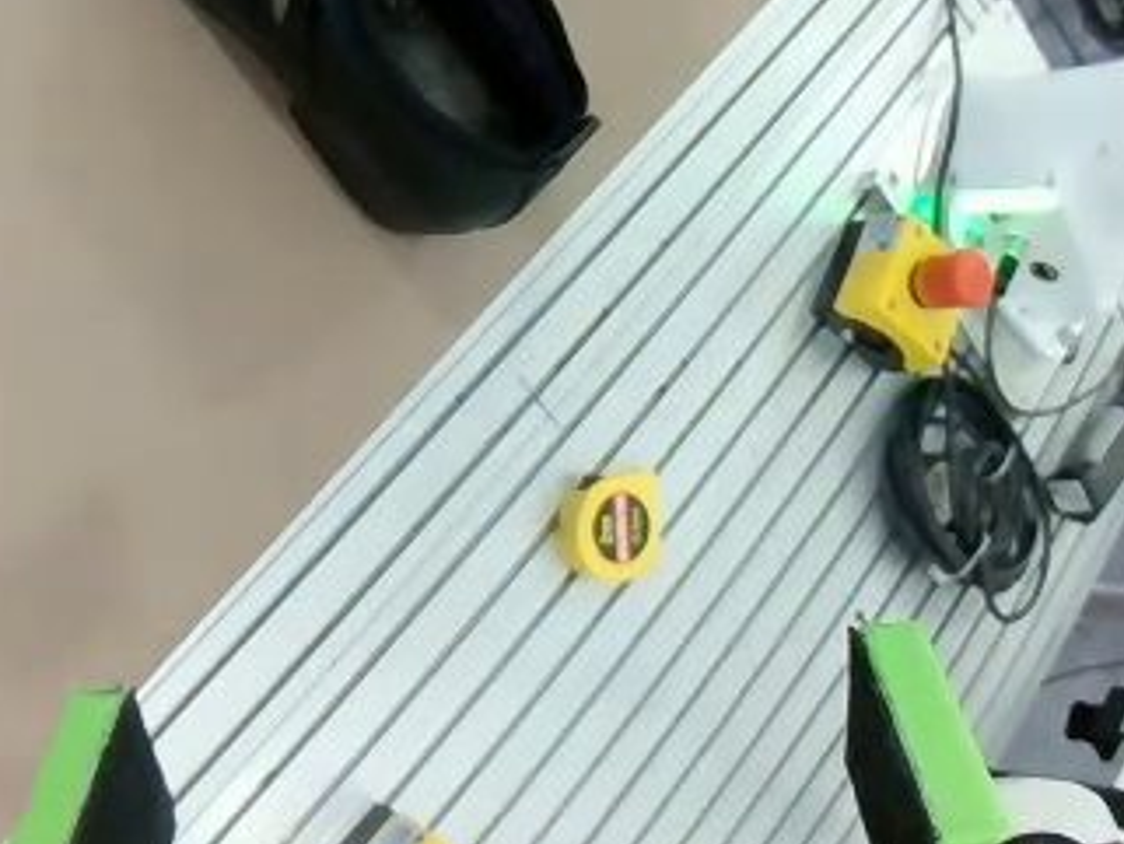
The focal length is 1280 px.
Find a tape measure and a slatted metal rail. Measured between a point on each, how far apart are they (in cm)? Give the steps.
Tape measure: pixel (611, 523), depth ~ 69.7 cm
Slatted metal rail: pixel (551, 663), depth ~ 69.3 cm
Gap across the image ~ 8.5 cm
Depth gap = 69.7 - 69.3 = 0.4 cm
Total distance = sqrt(gap across the image**2 + depth gap**2) = sqrt(8.5**2 + 0.4**2) = 8.5 cm
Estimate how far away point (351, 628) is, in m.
0.630
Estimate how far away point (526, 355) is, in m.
0.694
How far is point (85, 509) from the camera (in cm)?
42.6
